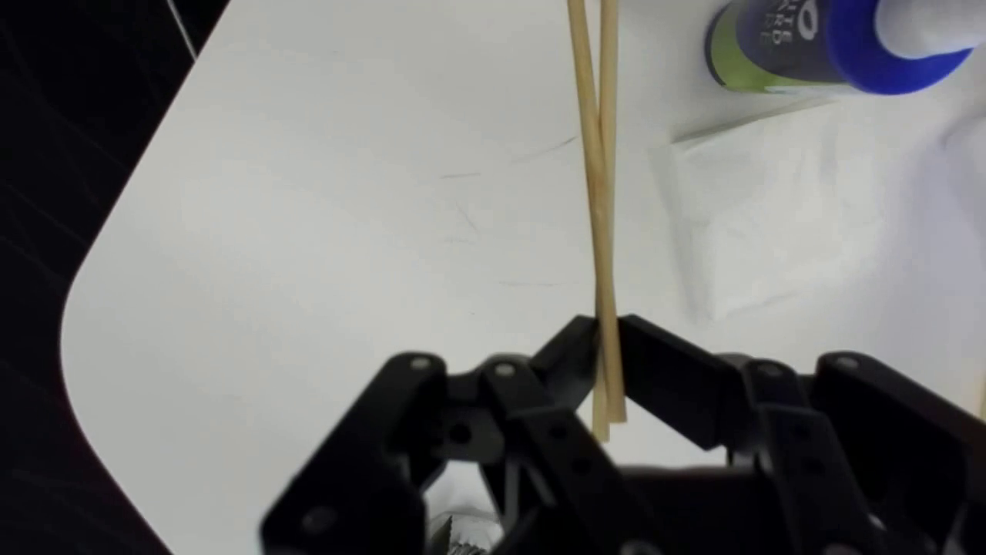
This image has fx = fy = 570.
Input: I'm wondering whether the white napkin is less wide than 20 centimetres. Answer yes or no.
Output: Yes.
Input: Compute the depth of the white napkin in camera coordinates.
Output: Approx. 32.7 centimetres.
